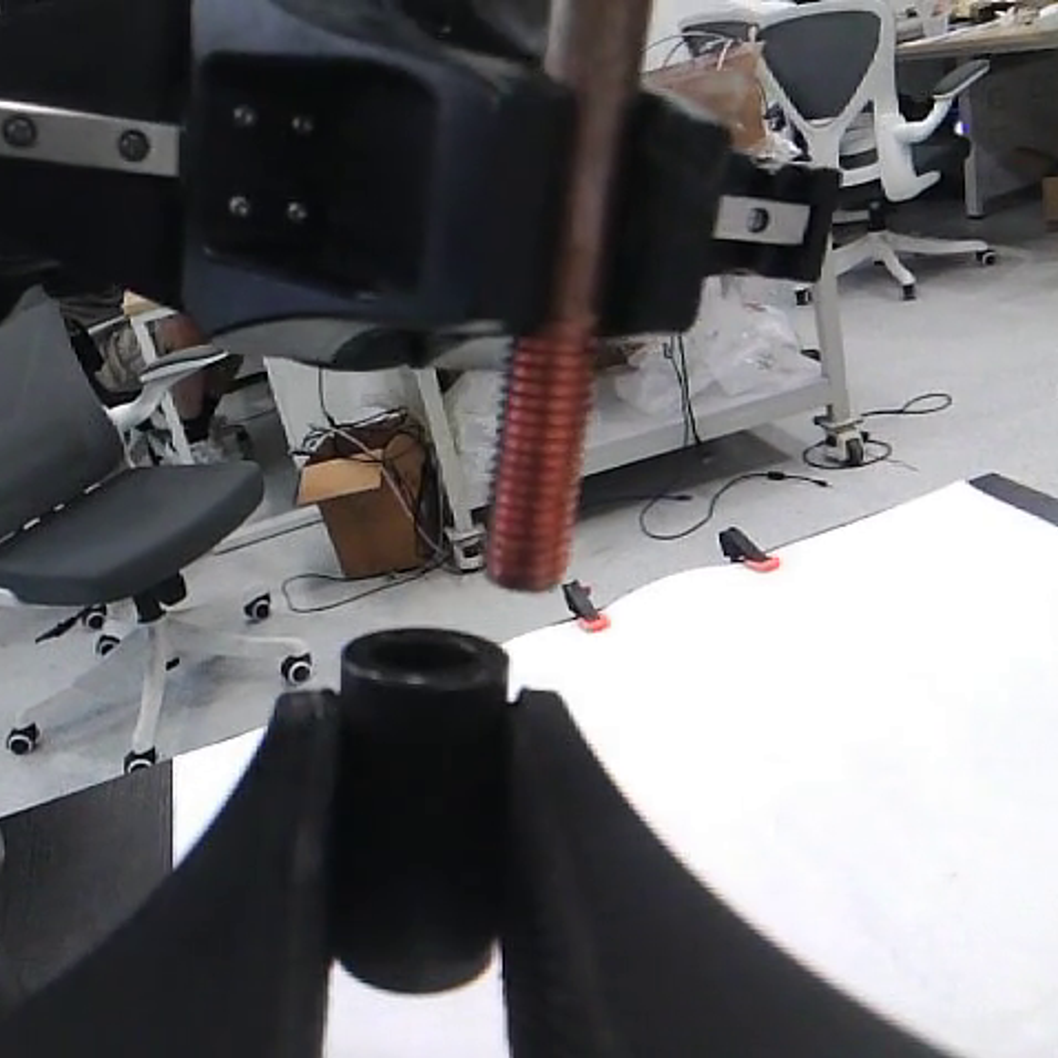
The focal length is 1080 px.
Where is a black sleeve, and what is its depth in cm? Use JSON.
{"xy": [419, 831], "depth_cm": 10.7}
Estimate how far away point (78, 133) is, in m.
0.189
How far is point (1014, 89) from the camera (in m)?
3.723
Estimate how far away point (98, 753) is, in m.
2.096
